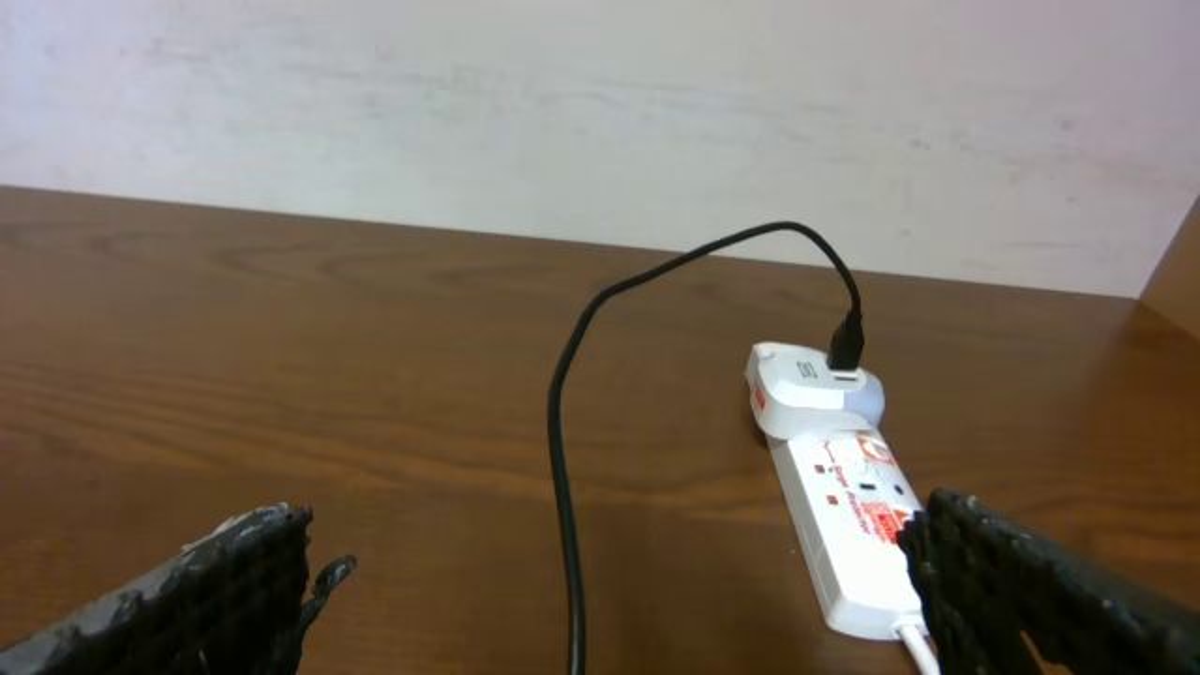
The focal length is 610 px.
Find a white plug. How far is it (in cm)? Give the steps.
Pixel: (818, 405)
Edges: (799, 348), (900, 636)
Apparent size = sqrt((900 - 799)^2 + (636 - 348)^2) = 305 px
Real size: about 16.0 cm
Depth = focal length * real size / apparent size = 610 * 16.0 / 305 = 32.0 cm
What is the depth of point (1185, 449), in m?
0.407
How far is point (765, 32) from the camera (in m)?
0.523
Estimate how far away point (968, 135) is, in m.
0.559
